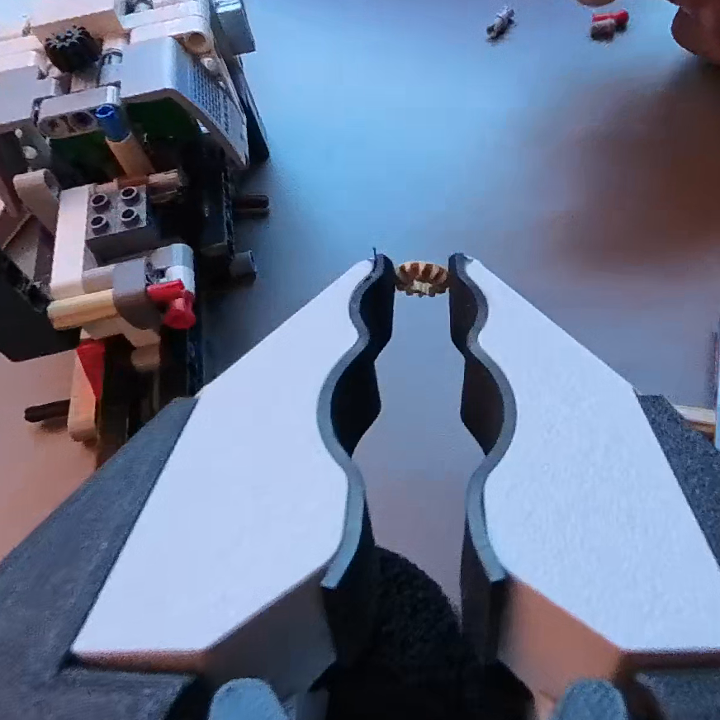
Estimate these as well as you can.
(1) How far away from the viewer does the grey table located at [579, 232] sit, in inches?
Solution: Approximately 8.3 inches
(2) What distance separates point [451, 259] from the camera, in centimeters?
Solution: Approximately 14.2 centimeters
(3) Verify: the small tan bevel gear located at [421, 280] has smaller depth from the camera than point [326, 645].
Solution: Nope
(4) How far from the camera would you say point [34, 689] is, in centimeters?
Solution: Approximately 6.5 centimeters
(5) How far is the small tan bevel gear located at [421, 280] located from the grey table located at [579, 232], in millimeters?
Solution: Approximately 94 millimeters
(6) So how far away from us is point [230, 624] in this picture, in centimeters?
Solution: Approximately 6.8 centimeters
